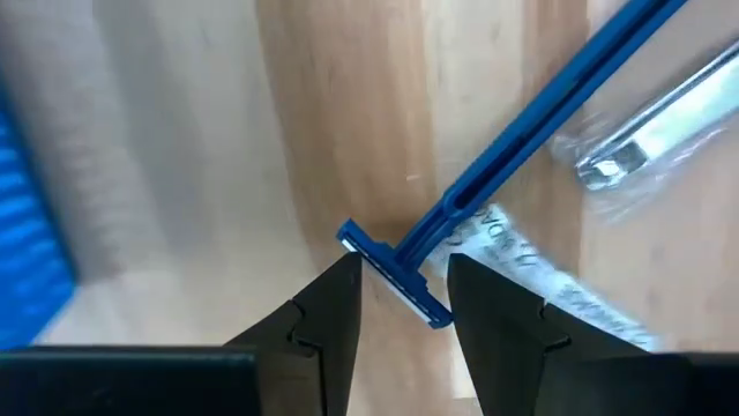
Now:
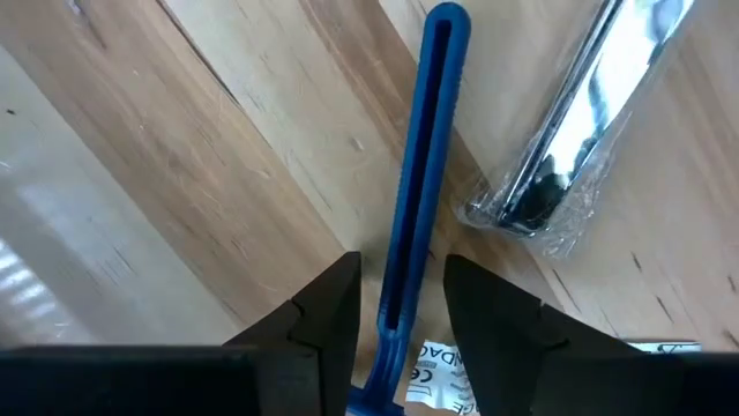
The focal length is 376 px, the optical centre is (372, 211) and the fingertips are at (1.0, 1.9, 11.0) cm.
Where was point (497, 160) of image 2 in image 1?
[608, 108]
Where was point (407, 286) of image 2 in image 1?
[491, 181]
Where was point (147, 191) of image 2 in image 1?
out of view
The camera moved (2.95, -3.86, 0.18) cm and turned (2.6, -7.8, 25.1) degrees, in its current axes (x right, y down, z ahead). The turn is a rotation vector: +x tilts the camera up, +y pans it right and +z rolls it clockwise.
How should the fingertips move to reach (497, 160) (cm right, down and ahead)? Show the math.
In image 1: (608, 108)
Lens distortion: small
Without the rotation = (608, 108) rotated by (-2.6, 7.8, -25.1) degrees = (609, 9)
Shift in y = 9 - 160 = -151 px
Pixels from centre = 9 - 211 = -202 px
Depth = (focal length · move down - pixels from centre · move ahead) / shift = (376 · (-3.86) - (-202) · 0.18) / (-151) = (-1451.36 - (-36.36)) / (-151) = -1415 / (-151) = 9.4 cm
Right of the camera = (x - centre x) · depth / focal length = (497 - 372) · 9.4 / 376 = 3.1 cm
Down from the camera = (y - centre y) · depth / focal length = (160 - 211) · 9.4 / 376 = -1.3 cm
Offset = (right, down, depth) - fingertips = (3.1, -1.3, 9.4) - (1.0, 1.9, 11.0) = (2.1, -3.2, -1.6) cm
If I closed now, would that point be between the fingertips? no
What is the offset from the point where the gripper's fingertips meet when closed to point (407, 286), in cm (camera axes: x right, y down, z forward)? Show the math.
In image 1: (491, 181)
Lens distortion: small
Without the rotation = (491, 181) rotated by (-2.6, 7.8, -25.1) degrees = (526, 135)
Shift in y = 135 - 286 = -151 px
Pixels from centre = 135 - 211 = -76 px
Depth = (focal length · move down - pixels from centre · move ahead) / shift = (376 · (-3.86) - (-76) · 0.18) / (-151) = (-1451.36 - (-13.68)) / (-151) = -1437.68 / (-151) = 9.5 cm
Right of the camera = (x - centre x) · depth / focal length = (407 - 372) · 9.5 / 376 = 0.9 cm
Down from the camera = (y - centre y) · depth / focal length = (286 - 211) · 9.5 / 376 = 1.9 cm
Offset = (right, down, depth) - fingertips = (0.9, 1.9, 9.5) - (1.0, 1.9, 11.0) = (-0.1, 0.0, -1.5) cm
If I closed now, would that point be between the fingertips? yes
